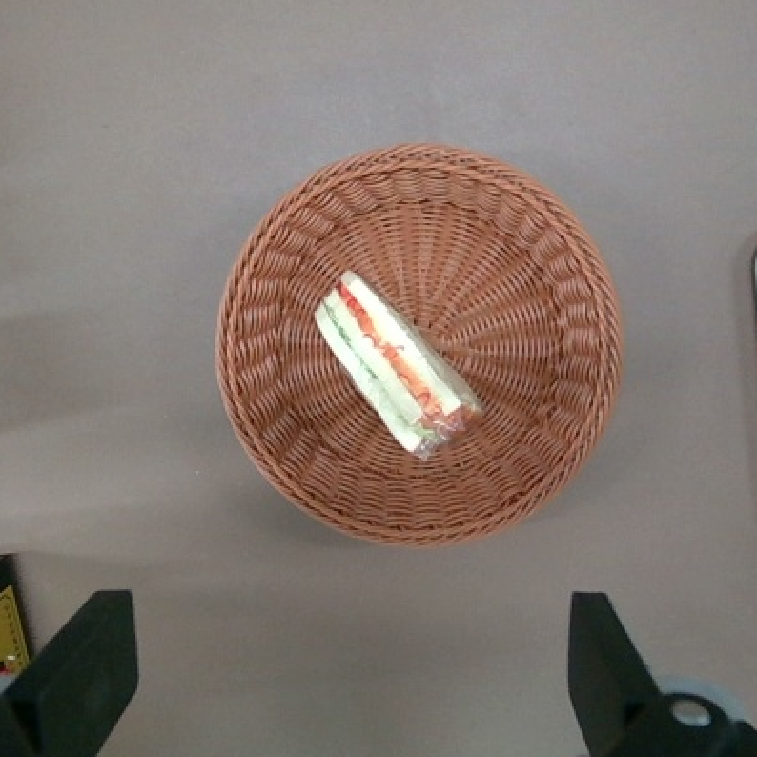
Straight-line distance, gripper fingertips to the sandwich? A rough figure will do. Don't use digits. Three hundred thirty-two millimetres
Robot: what's my move to the round reddish-brown basket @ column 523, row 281 in my own frame, on all axes? A rough figure will do. Don't use digits. Ninety-nine millimetres right, forty-nine millimetres up and four hundred fifteen millimetres forward
